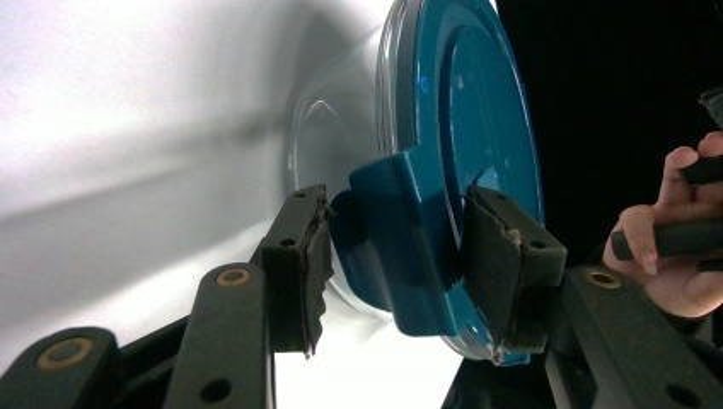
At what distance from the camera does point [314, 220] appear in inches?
3.4 inches
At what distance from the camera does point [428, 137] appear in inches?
3.8 inches
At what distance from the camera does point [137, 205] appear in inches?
3.9 inches
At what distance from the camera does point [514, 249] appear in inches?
2.8 inches
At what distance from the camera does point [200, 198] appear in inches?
4.5 inches
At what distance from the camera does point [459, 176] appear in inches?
4.3 inches
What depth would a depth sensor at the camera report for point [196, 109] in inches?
4.6 inches
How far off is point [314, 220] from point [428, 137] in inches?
1.4 inches
